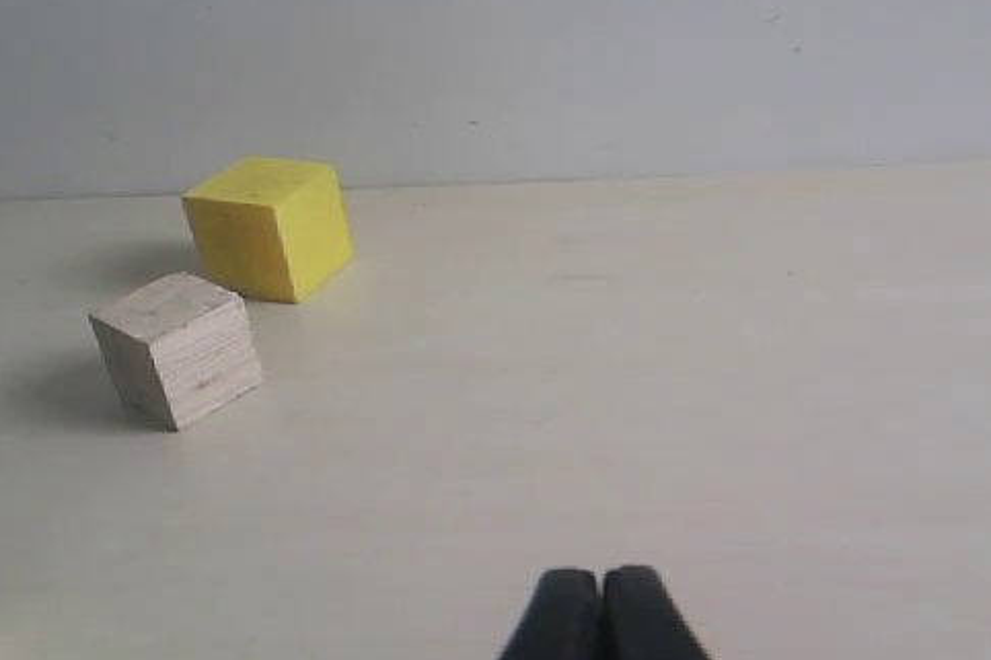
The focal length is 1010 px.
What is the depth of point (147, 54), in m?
0.664
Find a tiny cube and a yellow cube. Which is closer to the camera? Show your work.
Tiny cube: pixel (175, 338), depth ≈ 45.7 cm
Yellow cube: pixel (268, 221), depth ≈ 54.4 cm
Comparison: 45.7 < 54.4
Closer to the camera: tiny cube
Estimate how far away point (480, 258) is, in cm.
60.5
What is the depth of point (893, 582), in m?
0.367
